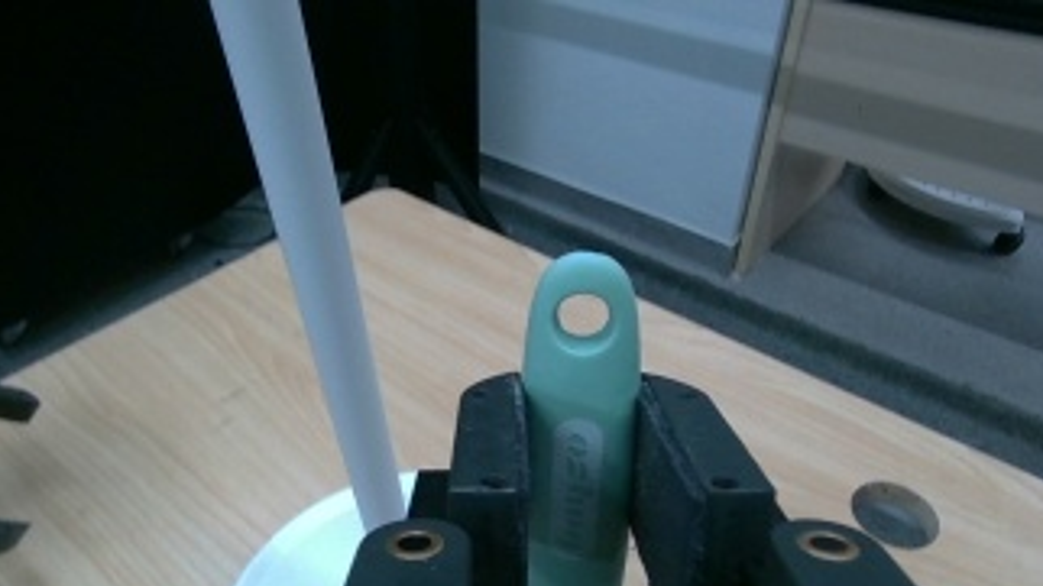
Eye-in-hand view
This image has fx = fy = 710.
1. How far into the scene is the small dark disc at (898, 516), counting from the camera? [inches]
16.6 in
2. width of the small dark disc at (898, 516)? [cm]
4.9 cm
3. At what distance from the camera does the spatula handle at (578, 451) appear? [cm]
10.1 cm
